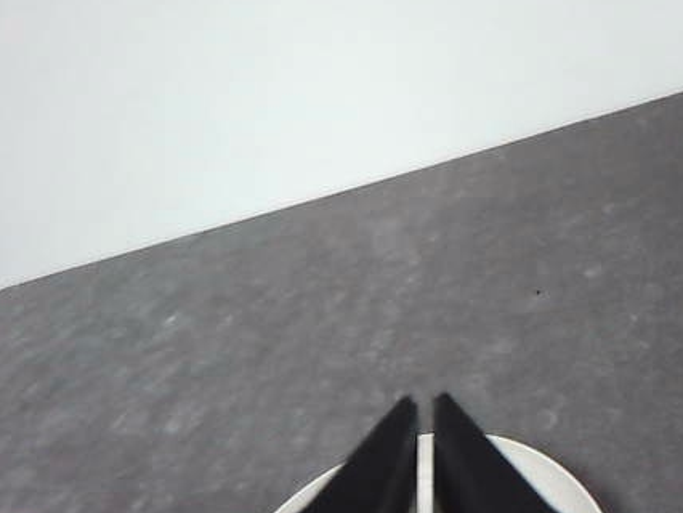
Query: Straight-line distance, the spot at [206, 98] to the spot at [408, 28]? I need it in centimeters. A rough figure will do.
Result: Approx. 23 centimeters
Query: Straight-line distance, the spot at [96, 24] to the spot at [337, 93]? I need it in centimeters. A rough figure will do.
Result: Approx. 26 centimeters
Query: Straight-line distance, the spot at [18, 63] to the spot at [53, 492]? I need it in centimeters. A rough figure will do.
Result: Approx. 49 centimeters
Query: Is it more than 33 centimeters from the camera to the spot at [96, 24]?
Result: Yes
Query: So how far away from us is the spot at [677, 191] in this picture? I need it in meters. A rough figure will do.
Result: Approx. 0.53 meters
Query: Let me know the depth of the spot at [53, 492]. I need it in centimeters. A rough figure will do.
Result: Approx. 56 centimeters
